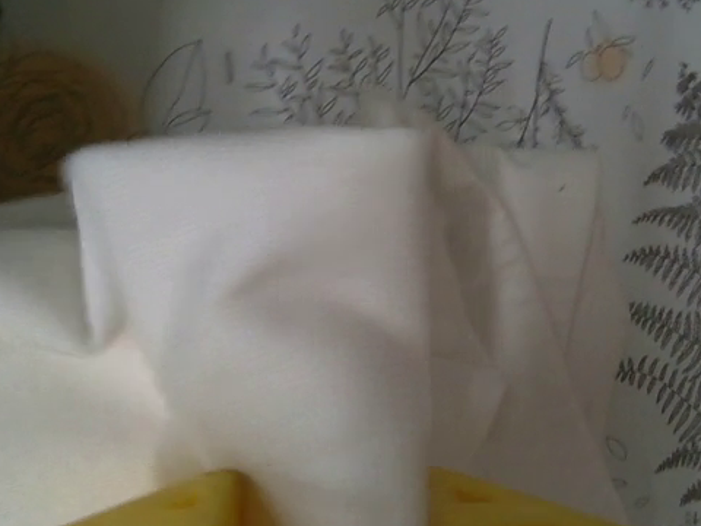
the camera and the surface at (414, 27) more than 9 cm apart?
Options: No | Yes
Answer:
Yes
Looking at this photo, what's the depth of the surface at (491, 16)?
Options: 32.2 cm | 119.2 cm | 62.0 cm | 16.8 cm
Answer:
16.8 cm
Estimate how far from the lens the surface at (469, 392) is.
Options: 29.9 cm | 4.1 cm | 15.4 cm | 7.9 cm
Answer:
15.4 cm
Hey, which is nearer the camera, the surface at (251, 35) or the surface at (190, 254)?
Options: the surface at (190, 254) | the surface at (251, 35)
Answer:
the surface at (190, 254)
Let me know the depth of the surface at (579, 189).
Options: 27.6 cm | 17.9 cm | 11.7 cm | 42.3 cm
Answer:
17.9 cm
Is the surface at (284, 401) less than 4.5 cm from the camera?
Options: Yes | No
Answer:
No
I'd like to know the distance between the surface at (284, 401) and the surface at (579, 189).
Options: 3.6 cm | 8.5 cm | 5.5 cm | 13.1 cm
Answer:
13.1 cm
